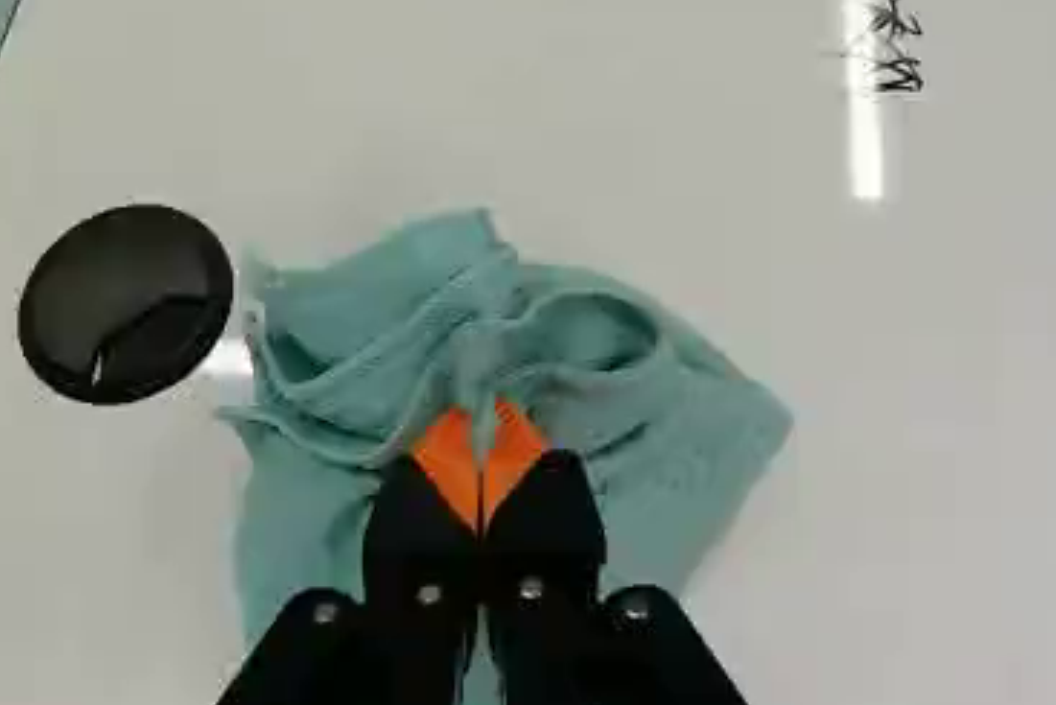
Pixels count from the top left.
1. If this photo were flipped top-to-bottom, on which side would the black disc appear, left or right?
left
2. In a left-right mirrored copy of the photo, which side of the black disc is the scrawl on, right or left?
left
3. If the image were cropped to keep only x < width / 2, would the scrawl be cut out?
yes
